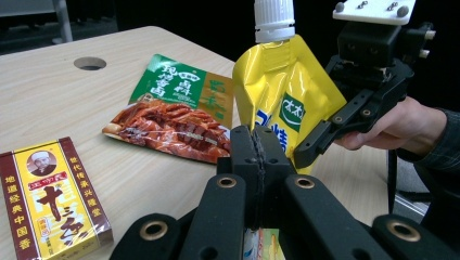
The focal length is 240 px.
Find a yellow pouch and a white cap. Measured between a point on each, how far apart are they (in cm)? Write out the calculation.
Yellow pouch: at (288, 94), depth ≈ 15.0 cm
White cap: at (273, 11), depth ≈ 13.1 cm
Gap in the image plane ≈ 4.6 cm
Depth gap = 15.0 - 13.1 = 1.9 cm
Total distance = √(gap in the image plane² + depth gap²) = √(4.6² + 1.9²) = 5.0 cm
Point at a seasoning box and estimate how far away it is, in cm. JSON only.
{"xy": [60, 225], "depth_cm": 18.2}
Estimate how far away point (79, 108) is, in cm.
31.3
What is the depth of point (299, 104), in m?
0.162
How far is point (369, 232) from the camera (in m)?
0.058
